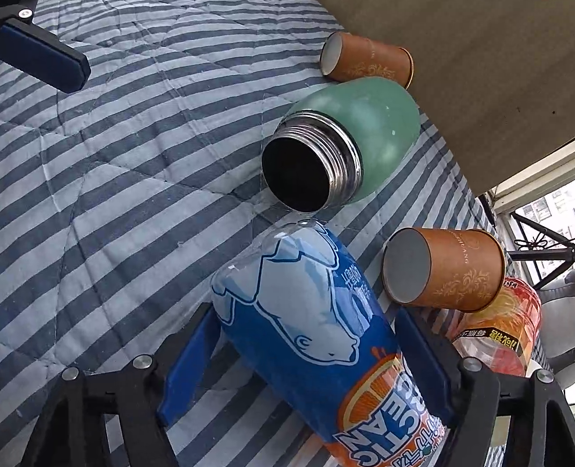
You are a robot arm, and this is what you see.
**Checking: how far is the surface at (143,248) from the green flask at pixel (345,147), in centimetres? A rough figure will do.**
The green flask at pixel (345,147) lies at a distance from the surface at (143,248) of about 11 centimetres.

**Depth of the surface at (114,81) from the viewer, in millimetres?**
Looking through the camera, the surface at (114,81) is about 142 millimetres away.

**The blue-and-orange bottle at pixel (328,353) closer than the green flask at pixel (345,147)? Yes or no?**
Yes

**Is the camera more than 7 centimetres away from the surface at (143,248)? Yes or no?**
Yes

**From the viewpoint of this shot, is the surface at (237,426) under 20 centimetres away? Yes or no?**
Yes

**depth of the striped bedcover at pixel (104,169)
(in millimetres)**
In camera coordinates, the striped bedcover at pixel (104,169) has a depth of 125 millimetres.

